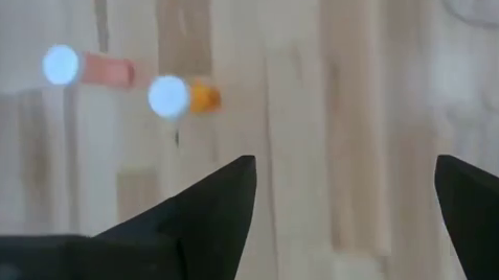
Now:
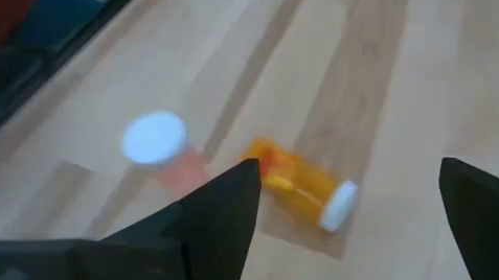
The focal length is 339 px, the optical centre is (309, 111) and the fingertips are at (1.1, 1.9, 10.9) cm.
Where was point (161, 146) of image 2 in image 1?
[67, 70]
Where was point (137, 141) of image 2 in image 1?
[53, 70]
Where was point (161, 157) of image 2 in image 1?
[71, 77]
